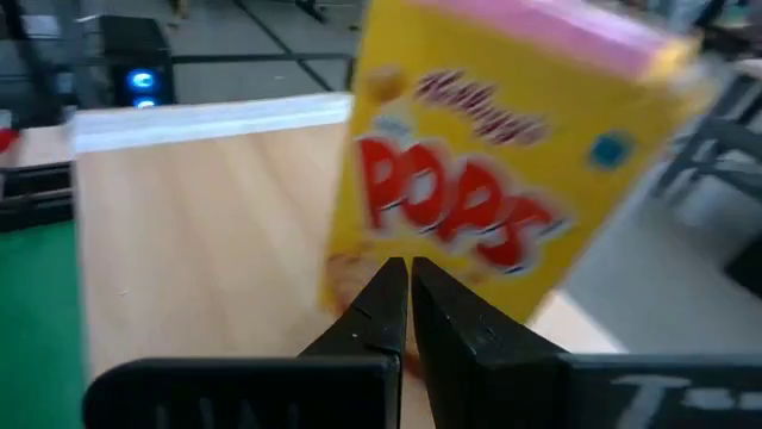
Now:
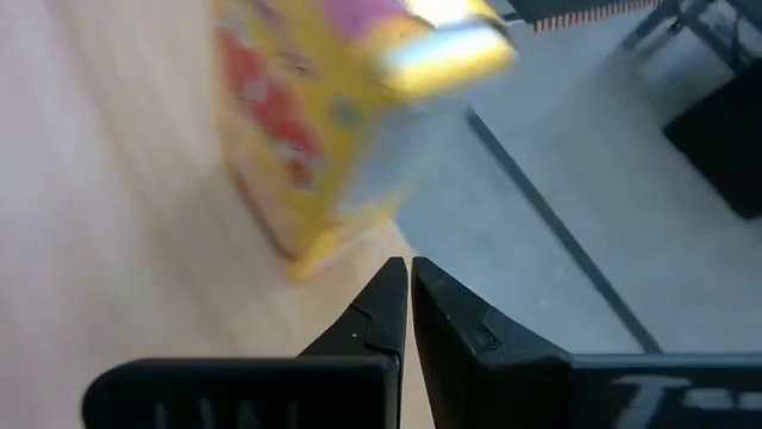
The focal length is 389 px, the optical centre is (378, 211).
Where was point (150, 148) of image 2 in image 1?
hidden
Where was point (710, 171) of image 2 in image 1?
out of view
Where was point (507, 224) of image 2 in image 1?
hidden
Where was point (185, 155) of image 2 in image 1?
hidden
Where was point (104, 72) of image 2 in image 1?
[297, 183]
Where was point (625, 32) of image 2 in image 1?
[649, 185]
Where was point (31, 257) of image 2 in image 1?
[259, 328]
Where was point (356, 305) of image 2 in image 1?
on the gripper
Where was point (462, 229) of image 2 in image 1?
hidden
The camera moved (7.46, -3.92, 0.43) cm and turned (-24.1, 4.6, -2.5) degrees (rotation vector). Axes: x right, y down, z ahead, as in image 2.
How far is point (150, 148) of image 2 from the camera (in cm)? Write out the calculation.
Match in image 1: hidden, so can't triangulate
Depth by eye ≈ 18.0 cm
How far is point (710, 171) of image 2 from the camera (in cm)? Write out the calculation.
Match in image 1: out of view, so can't triangulate
Depth by eye ≈ 179.3 cm
